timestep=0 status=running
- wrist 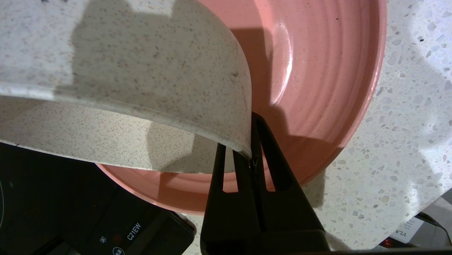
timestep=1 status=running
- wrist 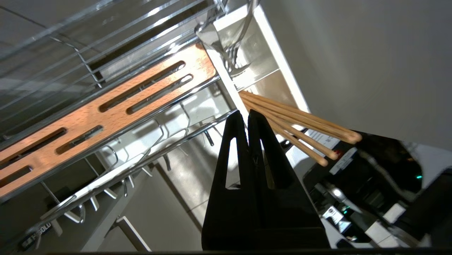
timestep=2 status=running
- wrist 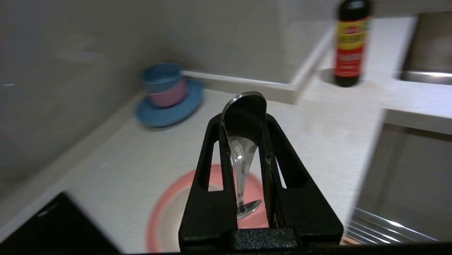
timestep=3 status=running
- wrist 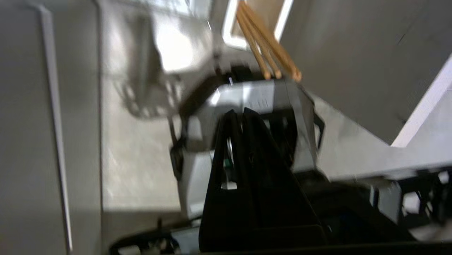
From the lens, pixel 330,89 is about 27.8cm away.
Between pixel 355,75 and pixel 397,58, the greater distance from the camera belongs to pixel 355,75.
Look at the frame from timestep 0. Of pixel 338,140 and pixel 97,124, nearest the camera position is pixel 338,140.
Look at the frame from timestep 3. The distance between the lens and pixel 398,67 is 20.1cm.
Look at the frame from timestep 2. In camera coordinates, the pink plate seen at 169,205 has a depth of 40.0cm.
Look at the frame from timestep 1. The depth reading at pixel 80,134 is 26.4cm.
